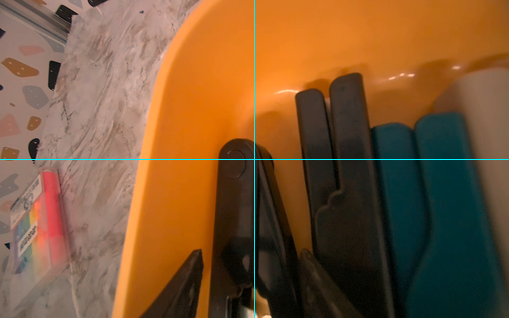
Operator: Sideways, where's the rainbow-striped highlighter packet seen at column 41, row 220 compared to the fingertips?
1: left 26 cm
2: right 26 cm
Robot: 1: left 26 cm
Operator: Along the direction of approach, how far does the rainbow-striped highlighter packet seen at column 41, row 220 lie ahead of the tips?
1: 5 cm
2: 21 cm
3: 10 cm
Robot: 3: 10 cm
